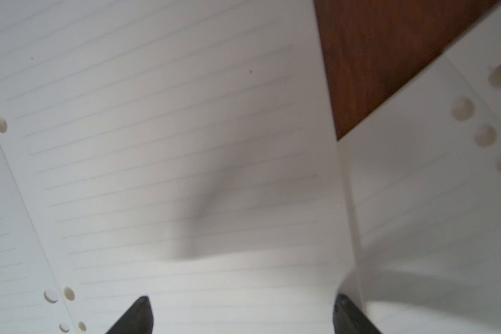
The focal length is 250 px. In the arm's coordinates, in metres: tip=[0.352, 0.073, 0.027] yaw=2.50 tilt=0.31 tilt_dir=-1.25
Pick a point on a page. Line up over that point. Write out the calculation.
Page: pixel (149, 67)
Spot straight below the gripper: (258, 286)
Gap right in the image ≈ -0.044 m
Gap up in the image ≈ 0.083 m
Image right, in the arm's axes = (cos(yaw), sin(yaw)) = (cos(2.50), sin(2.50)) = (-0.801, 0.598)
Image up, in the arm's axes = (-sin(yaw), cos(yaw)) = (-0.598, -0.801)
Move = gap right × image right + gap up × image up = -0.044 × (-0.801, 0.598) + 0.083 × (-0.598, -0.801) = (-0.014, -0.093) m
Goal = tip + move = (0.352, 0.073) + (-0.014, -0.093) = (0.338, -0.020) m
Distance to move = √((-0.014)² + (-0.093)²) = 0.094 m
Lined up to begin with (within 0.02 m)? 0.094 ≥ 0.02, so no
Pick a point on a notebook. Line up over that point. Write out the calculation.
Notebook: pixel (477, 161)
Spot straight below the gripper: (258, 286)
Gap right in the image ≈ 0.067 m
Gap up in the image ≈ 0.057 m
Image right, in the arm's axes = (cos(yaw), sin(yaw)) = (cos(2.50), sin(2.50)) = (-0.801, 0.598)
Image up, in the arm's axes = (-sin(yaw), cos(yaw)) = (-0.598, -0.801)
Move = gap right × image right + gap up × image up = 0.067 × (-0.801, 0.598) + 0.057 × (-0.598, -0.801) = (-0.088, -0.006) m
Goal = tip + move = (0.352, 0.073) + (-0.088, -0.006) = (0.264, 0.067) m
Distance to move = √((-0.088)² + (-0.006)²) = 0.088 m
Lined up to begin with (within 0.02 m)? 0.088 ≥ 0.02, so no
